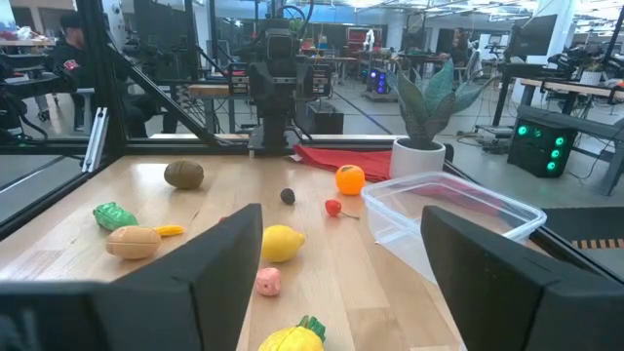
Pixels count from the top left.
If this photo were flipped upside down, would the yellow toy pineapple at pixel x=302, y=337 appear below the red berry at pixel x=332, y=204?
Answer:
no
If a depth cutoff kept only the closer of the yellow toy pineapple at pixel x=302, y=337 and the orange pumpkin at pixel x=349, y=175, would the yellow toy pineapple at pixel x=302, y=337 be cut out?
Answer:
no
